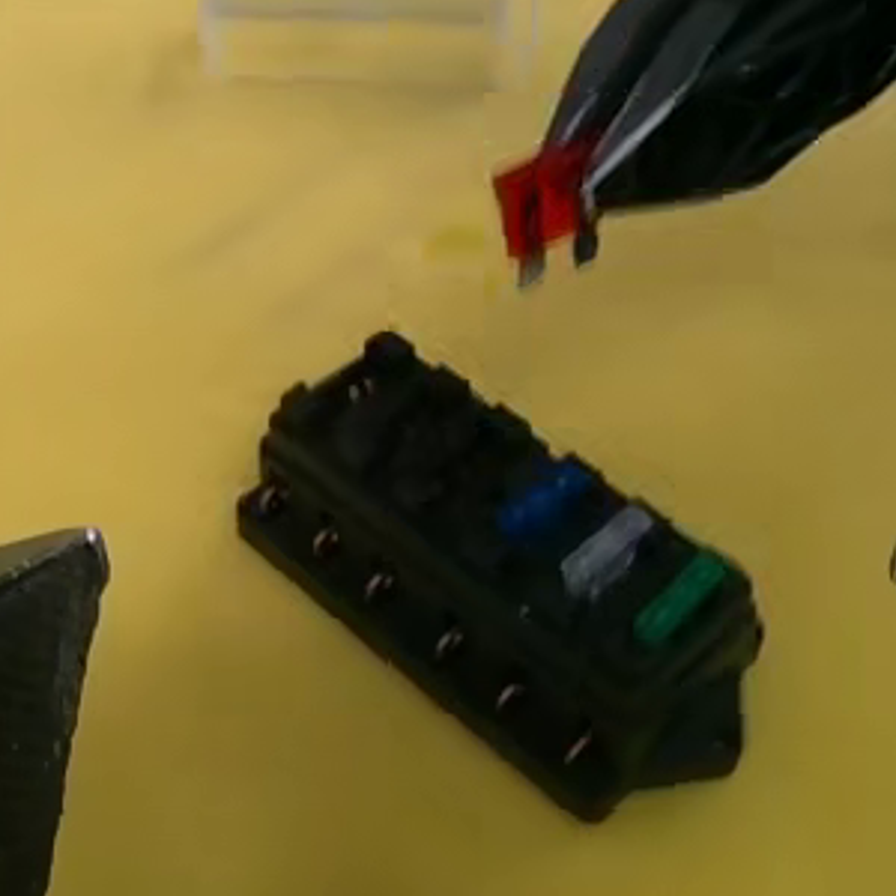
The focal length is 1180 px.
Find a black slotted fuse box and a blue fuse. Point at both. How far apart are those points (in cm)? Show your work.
Black slotted fuse box: at (551, 610), depth ≈ 18.0 cm
Blue fuse: at (545, 503), depth ≈ 19.1 cm
Difference in the image plane ≈ 1.6 cm
Depth difference = 19.1 - 18.0 = 1.1 cm
Straight-line distance = √(difference in the image plane² + depth difference²) = √(1.6² + 1.1²) = 1.9 cm
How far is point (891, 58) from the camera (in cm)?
18.0
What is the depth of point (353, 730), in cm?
21.0
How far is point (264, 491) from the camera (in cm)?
22.5
